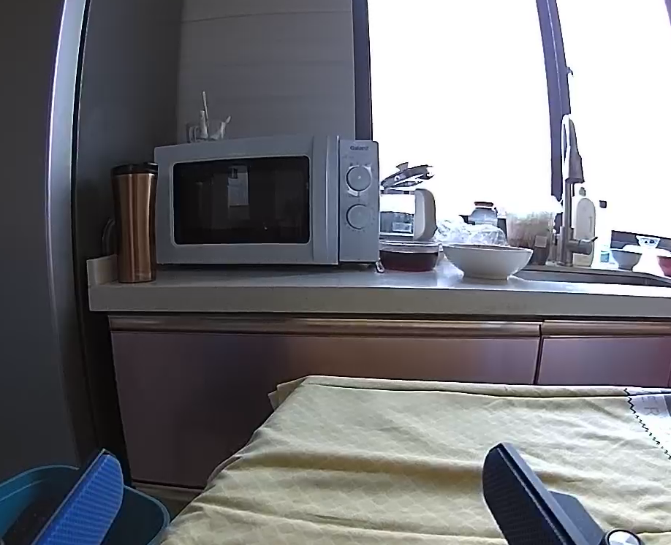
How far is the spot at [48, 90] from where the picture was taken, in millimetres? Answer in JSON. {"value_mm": 534}
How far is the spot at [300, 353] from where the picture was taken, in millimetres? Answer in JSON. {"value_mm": 679}
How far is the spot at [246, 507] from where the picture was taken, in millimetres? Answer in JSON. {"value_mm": 257}
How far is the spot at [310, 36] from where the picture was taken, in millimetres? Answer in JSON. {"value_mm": 1166}
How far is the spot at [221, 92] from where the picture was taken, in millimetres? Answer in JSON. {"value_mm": 1167}
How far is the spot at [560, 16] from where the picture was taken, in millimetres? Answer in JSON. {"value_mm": 1286}
